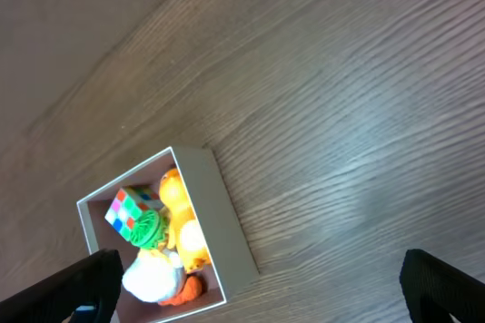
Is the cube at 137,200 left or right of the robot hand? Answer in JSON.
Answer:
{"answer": "left"}
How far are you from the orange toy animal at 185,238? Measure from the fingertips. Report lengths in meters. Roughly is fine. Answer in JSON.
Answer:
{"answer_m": 0.30}
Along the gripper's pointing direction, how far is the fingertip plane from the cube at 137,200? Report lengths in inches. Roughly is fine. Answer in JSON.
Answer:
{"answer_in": 12}
